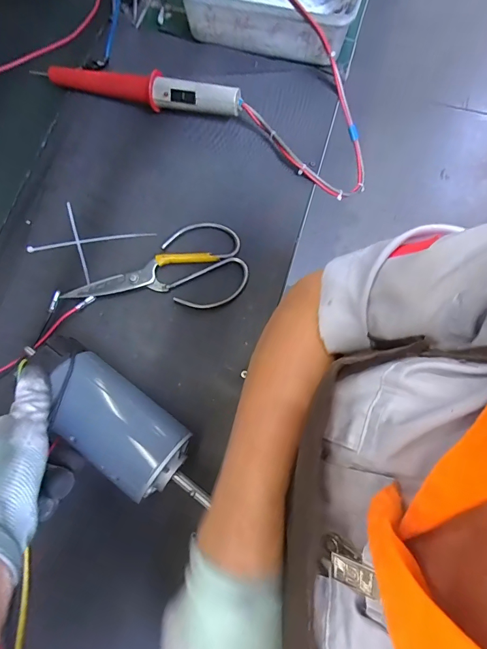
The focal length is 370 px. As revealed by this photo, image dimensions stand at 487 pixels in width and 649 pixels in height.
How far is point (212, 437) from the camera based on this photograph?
373 mm

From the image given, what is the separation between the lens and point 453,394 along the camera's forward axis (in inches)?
6.86

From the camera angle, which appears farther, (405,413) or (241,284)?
(241,284)

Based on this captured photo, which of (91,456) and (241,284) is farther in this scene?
(241,284)

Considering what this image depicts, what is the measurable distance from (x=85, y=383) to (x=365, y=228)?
3.803 ft

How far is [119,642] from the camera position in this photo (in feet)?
1.116

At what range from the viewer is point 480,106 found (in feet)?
4.869

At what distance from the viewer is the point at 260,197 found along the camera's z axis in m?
0.438

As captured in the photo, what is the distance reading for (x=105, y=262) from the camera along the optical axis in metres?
0.428

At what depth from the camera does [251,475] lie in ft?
0.759

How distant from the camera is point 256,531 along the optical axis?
21.3cm

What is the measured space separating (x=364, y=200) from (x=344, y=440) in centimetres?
120.2

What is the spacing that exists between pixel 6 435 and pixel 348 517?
228mm

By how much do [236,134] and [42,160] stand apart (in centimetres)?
25.0

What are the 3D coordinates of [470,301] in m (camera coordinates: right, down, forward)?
(0.109, -0.011, 0.176)

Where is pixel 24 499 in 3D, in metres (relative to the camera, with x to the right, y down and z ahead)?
(-0.141, 0.112, 0.235)

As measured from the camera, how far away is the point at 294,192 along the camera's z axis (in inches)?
17.68

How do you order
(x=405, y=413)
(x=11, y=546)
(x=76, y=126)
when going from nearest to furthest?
(x=405, y=413) < (x=11, y=546) < (x=76, y=126)

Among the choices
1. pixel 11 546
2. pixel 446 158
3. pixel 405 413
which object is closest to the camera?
pixel 405 413

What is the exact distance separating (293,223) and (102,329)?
252mm

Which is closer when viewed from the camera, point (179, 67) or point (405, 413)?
point (405, 413)

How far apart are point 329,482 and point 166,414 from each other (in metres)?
0.183

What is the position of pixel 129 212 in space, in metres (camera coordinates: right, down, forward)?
(-0.138, -0.135, 0.441)
